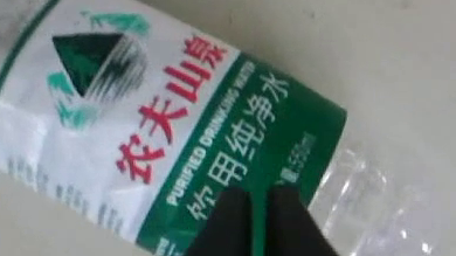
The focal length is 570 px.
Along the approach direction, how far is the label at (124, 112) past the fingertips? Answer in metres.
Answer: 0.05m
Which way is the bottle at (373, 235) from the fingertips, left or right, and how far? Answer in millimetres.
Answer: right by 42mm
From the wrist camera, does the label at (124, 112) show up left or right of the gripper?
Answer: left
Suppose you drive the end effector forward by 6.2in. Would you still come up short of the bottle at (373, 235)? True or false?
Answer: false
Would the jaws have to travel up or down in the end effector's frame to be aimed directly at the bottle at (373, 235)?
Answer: down
